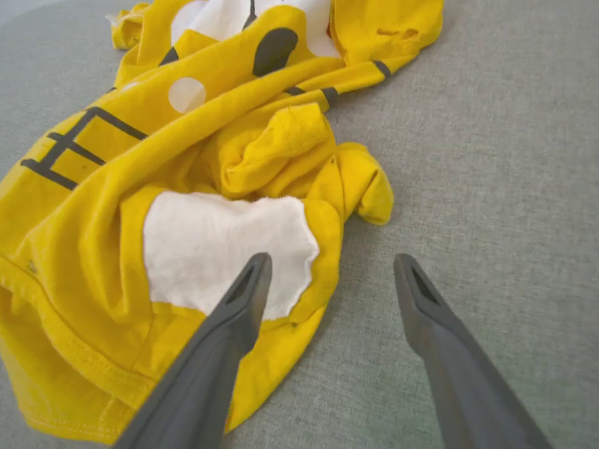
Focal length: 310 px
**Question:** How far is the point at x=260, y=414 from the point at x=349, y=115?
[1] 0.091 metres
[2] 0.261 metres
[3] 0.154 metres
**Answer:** 3

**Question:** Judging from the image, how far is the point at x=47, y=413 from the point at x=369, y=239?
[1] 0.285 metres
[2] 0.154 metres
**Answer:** 2

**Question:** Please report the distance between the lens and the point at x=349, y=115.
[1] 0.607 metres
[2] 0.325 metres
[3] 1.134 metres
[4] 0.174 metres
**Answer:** 4

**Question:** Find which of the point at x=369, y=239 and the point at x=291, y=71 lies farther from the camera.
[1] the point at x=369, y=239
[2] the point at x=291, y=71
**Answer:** 2

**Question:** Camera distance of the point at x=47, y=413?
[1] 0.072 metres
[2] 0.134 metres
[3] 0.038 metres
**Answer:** 2

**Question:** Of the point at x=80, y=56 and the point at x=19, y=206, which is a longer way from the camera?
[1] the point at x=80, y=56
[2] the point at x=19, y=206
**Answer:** 1

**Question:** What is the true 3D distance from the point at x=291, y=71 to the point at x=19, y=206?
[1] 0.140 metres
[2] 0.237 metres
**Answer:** 1

